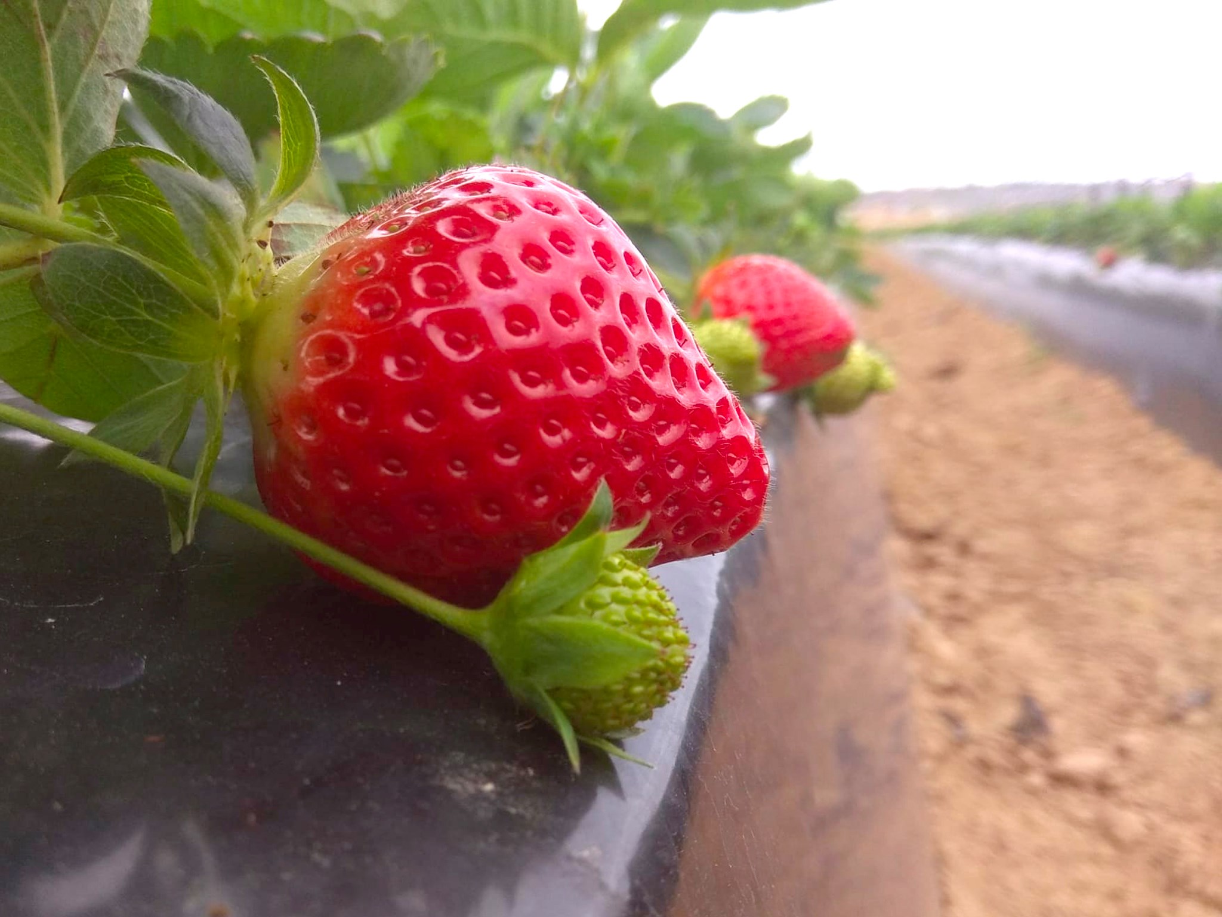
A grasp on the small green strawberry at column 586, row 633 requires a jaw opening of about 0.018 m.
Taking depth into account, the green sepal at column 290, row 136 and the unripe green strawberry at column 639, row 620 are 0.056 m apart.
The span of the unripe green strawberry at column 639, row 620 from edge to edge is 0.014 m.
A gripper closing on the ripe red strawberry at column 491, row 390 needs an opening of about 0.042 m.
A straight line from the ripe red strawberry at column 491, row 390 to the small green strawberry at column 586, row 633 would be 0.028 m long.
